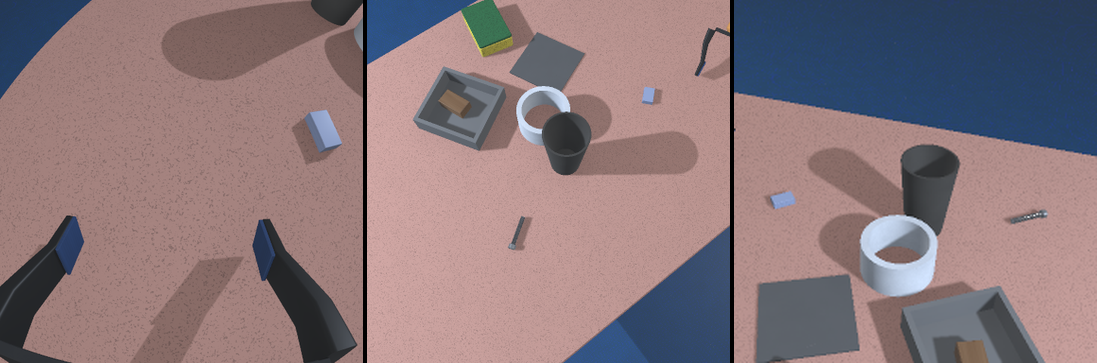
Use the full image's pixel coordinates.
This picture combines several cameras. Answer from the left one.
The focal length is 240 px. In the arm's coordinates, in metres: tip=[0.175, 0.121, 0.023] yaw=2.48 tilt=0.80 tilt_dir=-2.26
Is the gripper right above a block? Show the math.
Block: pixel (323, 130)
Spot straight below the gripper: (166, 234)
Error right in the picture: about 0.115 m
Error up in the picture: about 0.073 m
Picture right, in the arm's axes = (cos(yaw), sin(yaw)) = (cos(2.48), sin(2.48)) = (-0.789, 0.614)
Picture up, in the arm's axes = (-sin(yaw), cos(yaw)) = (-0.614, -0.789)
Move = error right * picture right + error up * picture up = 0.115 * (-0.789, 0.614) + 0.073 * (-0.614, -0.789) = (-0.136, 0.013) m
Goal = tip + move = (0.175, 0.121) + (-0.136, 0.013) = (0.039, 0.134) m
Length of the move = sqrt((-0.136)^2 + 0.013^2) = 0.137 m
Lined up (within 0.02 m)? 0.137 >= 0.02, so no
